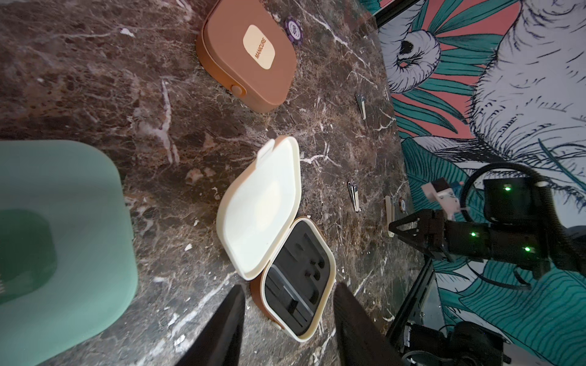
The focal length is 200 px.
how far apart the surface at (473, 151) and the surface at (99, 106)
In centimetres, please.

75.7 cm.

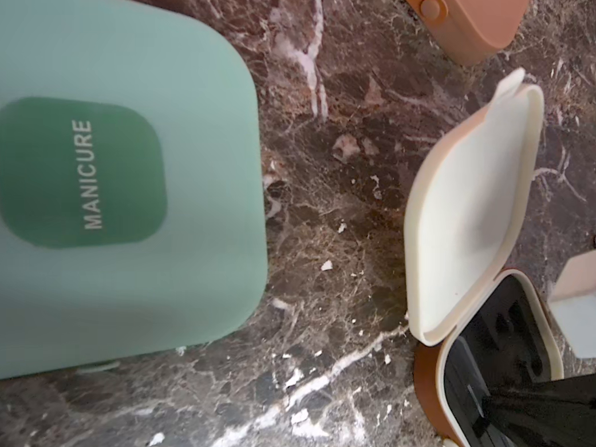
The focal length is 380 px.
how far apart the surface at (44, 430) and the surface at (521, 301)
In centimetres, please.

24.6 cm.

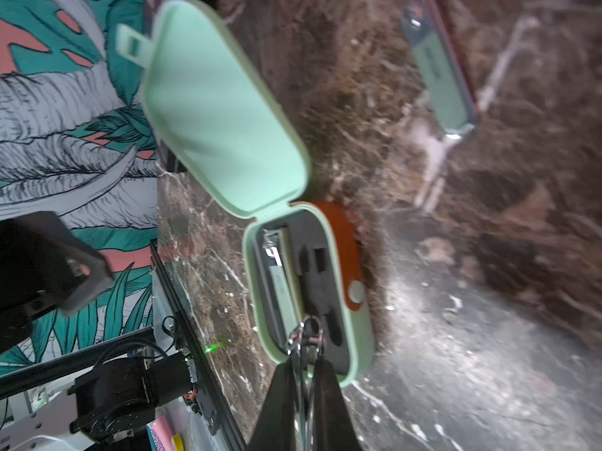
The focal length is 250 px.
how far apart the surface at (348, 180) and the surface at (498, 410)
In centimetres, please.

12.1 cm.

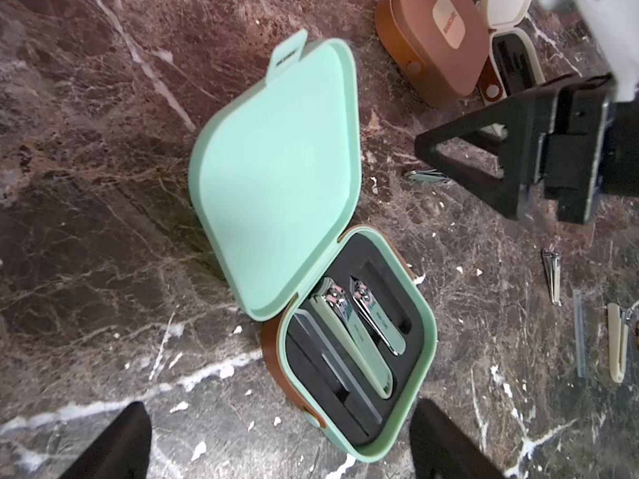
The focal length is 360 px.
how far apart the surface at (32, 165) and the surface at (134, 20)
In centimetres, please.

9.2 cm.

